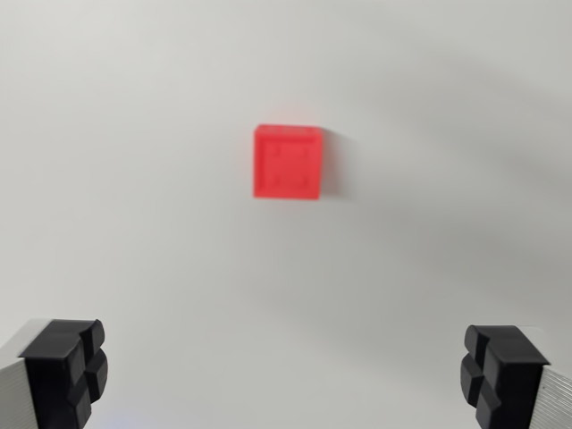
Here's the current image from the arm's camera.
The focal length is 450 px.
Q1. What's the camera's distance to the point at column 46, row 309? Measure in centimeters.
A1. 44.9 cm

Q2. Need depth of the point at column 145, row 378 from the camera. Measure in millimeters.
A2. 471 mm

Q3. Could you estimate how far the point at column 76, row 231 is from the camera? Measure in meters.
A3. 0.427 m

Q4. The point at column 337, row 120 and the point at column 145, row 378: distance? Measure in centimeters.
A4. 32.5 cm

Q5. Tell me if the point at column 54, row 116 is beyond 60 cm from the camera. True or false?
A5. False

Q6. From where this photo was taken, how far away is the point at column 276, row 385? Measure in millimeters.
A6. 473 mm

